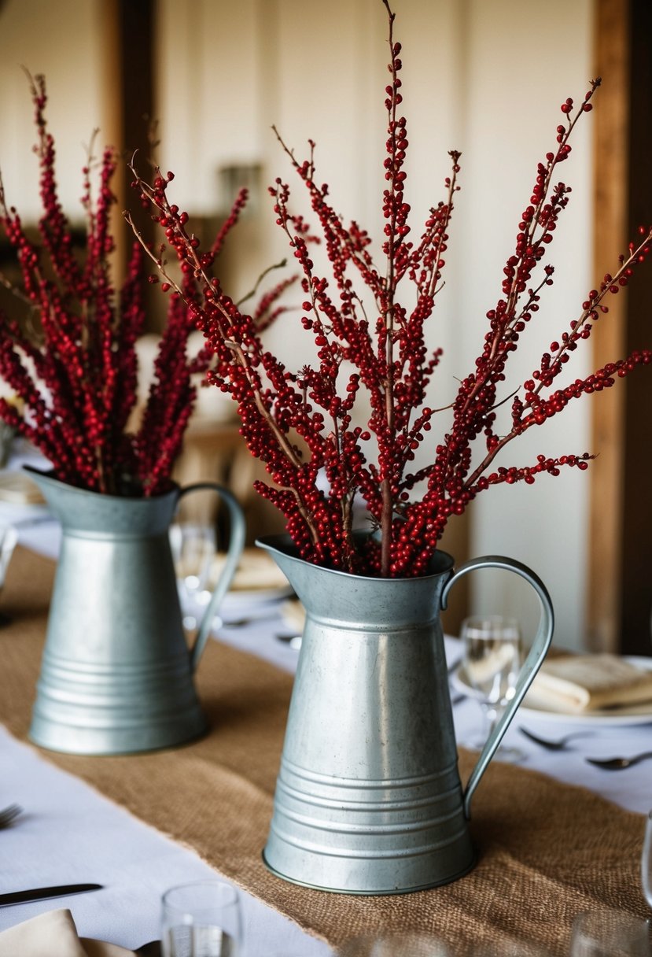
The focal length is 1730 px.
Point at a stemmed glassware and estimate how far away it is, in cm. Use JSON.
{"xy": [492, 671], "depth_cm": 167.3}
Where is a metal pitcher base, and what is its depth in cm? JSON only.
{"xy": [368, 832], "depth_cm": 130.5}
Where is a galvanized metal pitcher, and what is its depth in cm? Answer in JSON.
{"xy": [377, 731], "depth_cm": 130.7}
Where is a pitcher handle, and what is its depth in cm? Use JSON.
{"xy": [528, 664], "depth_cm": 132.0}
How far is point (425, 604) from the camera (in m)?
1.311
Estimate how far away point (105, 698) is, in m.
1.603
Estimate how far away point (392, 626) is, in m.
1.306
